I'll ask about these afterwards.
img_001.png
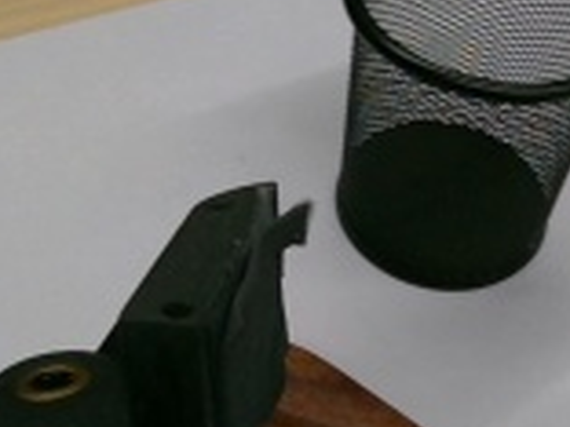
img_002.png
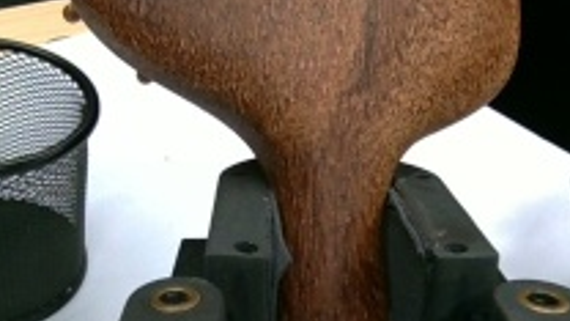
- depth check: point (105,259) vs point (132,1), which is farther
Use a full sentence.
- Of the pair point (105,259) and point (132,1), the one farther out is point (105,259).
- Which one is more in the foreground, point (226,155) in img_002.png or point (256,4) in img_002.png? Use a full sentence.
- For point (226,155) in img_002.png versus point (256,4) in img_002.png, closer to the camera is point (256,4) in img_002.png.
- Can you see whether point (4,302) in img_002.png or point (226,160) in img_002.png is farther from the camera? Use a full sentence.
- Comparing point (226,160) in img_002.png and point (4,302) in img_002.png, the more distant object is point (226,160) in img_002.png.
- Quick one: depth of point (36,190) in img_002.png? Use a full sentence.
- From the look of it, point (36,190) in img_002.png is 22.1 cm from the camera.
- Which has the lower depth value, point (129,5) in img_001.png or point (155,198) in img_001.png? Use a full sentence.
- Of point (129,5) in img_001.png and point (155,198) in img_001.png, the lower depth value goes to point (155,198) in img_001.png.
